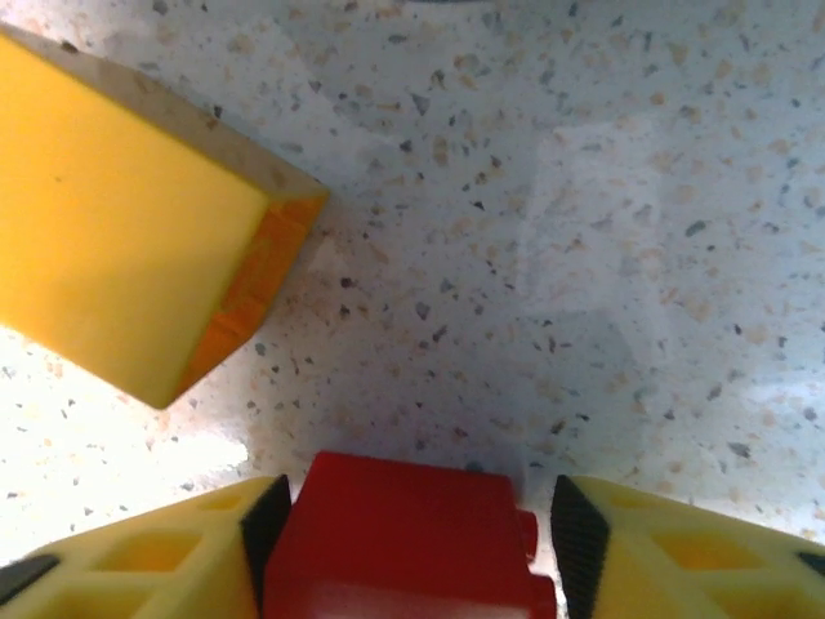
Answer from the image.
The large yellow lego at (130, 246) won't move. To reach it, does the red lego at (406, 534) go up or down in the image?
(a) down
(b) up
(b) up
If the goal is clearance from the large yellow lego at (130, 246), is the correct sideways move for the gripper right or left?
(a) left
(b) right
(b) right
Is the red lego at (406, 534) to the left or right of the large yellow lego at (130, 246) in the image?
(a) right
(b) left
(a) right
